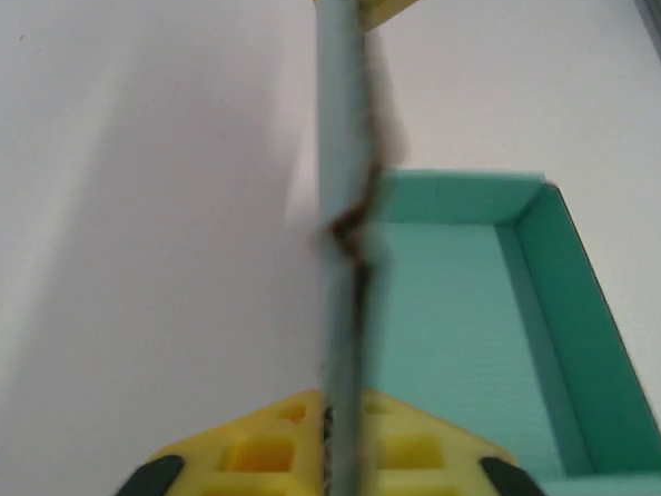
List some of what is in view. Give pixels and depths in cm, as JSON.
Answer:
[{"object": "tray", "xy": [455, 318], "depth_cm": 22.8}]

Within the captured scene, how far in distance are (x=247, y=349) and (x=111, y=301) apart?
77mm

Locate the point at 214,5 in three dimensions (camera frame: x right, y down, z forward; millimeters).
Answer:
(-92, -193, 344)

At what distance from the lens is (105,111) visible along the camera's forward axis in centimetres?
28.8

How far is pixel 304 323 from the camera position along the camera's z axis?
0.23 m

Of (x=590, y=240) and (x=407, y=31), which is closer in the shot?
(x=590, y=240)

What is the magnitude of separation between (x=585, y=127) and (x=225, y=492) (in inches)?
12.69

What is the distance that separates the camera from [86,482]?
0.19 meters

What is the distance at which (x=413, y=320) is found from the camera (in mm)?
226

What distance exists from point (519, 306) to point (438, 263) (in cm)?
4.8

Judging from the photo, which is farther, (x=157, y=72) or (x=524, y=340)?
(x=157, y=72)

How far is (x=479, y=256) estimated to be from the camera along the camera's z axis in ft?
0.81

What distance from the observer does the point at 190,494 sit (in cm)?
5.6

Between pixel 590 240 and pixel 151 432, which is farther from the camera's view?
pixel 590 240

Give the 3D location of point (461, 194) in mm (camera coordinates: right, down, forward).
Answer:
(71, -29, 236)

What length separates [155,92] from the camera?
29.8 cm

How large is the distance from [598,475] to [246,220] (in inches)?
8.38

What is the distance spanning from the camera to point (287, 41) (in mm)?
325
